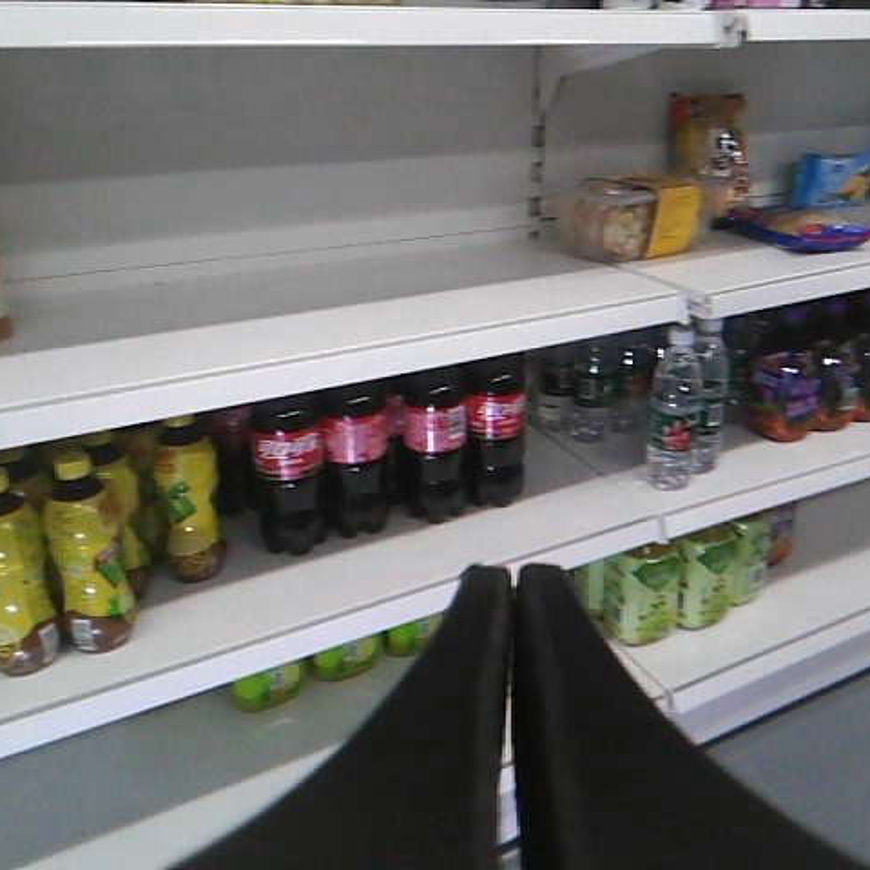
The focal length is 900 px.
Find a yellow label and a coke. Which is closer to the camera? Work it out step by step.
Yellow label: at (78, 526), depth ~ 83.8 cm
Coke: at (493, 454), depth ~ 112.1 cm
Depths: 83.8 < 112.1
Closer to the camera: yellow label
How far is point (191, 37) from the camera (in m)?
0.671
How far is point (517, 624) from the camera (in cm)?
9.9
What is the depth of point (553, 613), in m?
0.102
